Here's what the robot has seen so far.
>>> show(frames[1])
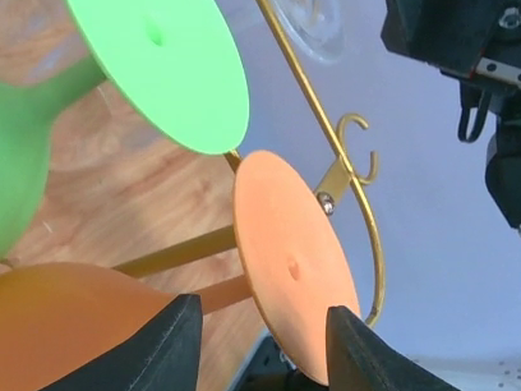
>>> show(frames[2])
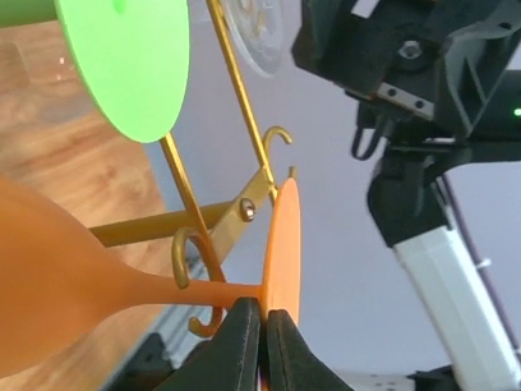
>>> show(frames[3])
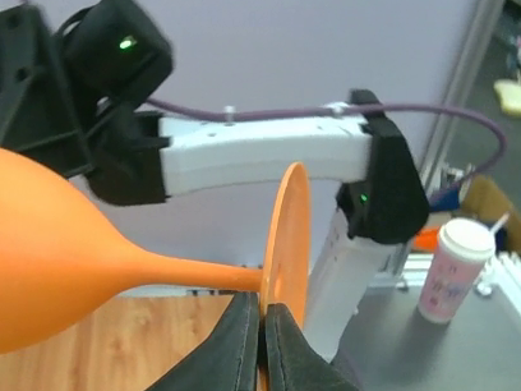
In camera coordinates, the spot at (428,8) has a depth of 77.8 cm.
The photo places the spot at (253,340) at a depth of 10.9 cm.
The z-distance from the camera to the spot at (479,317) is 96.3 cm.
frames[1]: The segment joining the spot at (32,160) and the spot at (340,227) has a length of 73.7 cm.
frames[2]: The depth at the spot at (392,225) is 47.1 cm.
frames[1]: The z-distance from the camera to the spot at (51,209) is 52.0 cm.
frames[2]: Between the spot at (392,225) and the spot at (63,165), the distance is 37.9 cm.
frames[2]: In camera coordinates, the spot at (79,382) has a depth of 57.7 cm.
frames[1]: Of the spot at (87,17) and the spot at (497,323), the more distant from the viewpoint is the spot at (497,323).
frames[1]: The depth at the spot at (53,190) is 53.0 cm.
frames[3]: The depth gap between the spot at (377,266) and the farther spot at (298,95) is 25.8 cm.
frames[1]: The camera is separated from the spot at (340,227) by 88.8 cm.
